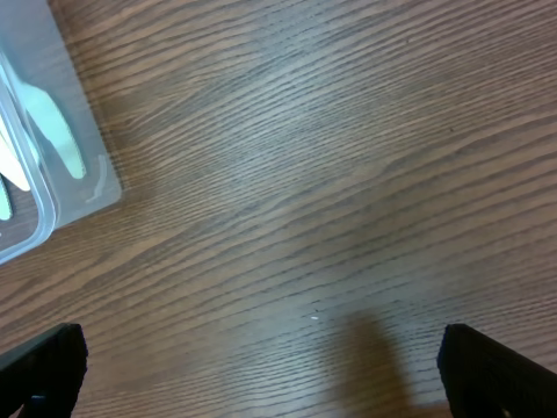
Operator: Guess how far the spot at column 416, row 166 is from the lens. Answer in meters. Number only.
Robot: 0.260
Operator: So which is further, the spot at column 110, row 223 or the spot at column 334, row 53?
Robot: spot at column 110, row 223
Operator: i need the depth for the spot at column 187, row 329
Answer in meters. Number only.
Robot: 0.302
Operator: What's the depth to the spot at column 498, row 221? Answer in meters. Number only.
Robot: 0.259
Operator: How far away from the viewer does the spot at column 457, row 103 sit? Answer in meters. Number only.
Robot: 0.250
